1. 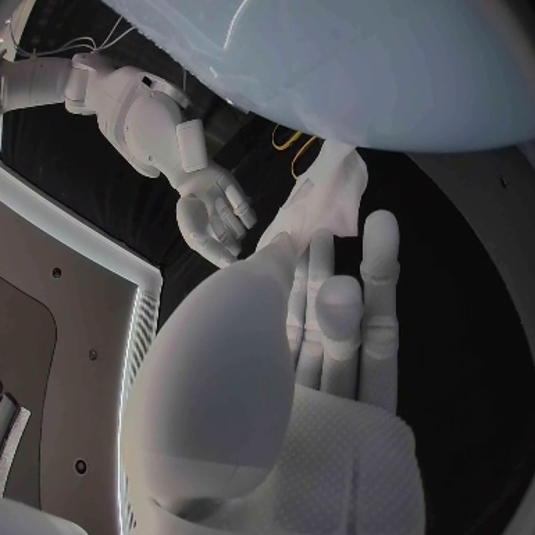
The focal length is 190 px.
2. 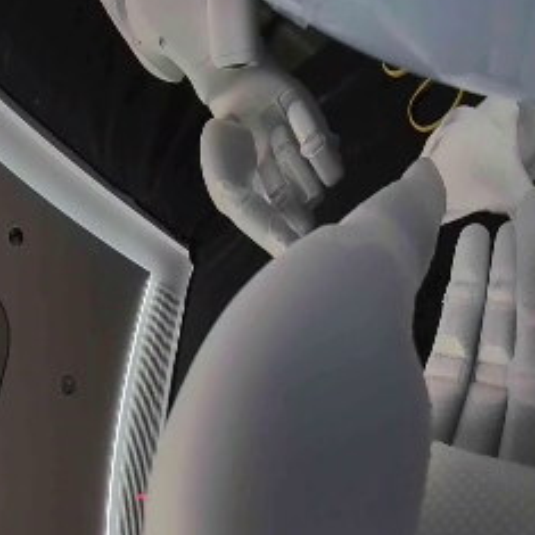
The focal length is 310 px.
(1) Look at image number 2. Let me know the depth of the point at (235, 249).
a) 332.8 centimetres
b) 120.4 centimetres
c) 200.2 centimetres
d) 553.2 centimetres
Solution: b)
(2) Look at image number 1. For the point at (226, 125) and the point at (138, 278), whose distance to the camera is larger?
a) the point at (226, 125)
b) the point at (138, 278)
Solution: b)
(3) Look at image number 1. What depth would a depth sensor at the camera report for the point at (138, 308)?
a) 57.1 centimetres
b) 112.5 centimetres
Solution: b)
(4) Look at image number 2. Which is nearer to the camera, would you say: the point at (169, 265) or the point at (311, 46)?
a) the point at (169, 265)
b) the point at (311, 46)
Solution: b)
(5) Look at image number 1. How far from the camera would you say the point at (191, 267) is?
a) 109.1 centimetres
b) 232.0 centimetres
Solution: a)
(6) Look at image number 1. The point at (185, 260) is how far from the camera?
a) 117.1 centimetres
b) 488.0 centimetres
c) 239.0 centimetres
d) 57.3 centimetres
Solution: a)
